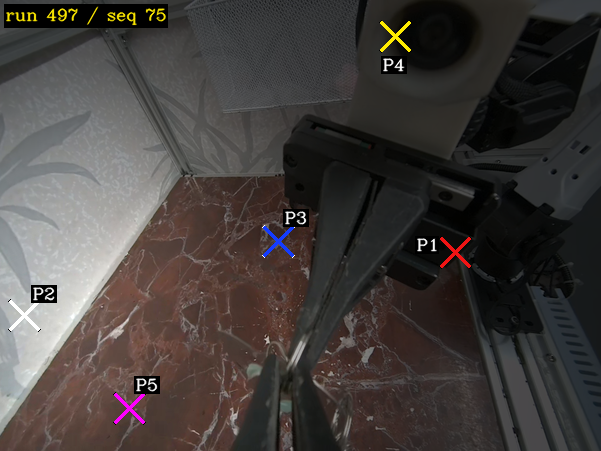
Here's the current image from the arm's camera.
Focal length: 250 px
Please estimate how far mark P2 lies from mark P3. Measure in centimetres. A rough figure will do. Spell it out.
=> Forty-eight centimetres
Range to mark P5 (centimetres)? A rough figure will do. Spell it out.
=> Thirty-seven centimetres
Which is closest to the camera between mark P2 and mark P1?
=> Mark P1
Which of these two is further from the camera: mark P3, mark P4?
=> Mark P3
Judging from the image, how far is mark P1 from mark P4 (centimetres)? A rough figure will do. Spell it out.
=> Ten centimetres
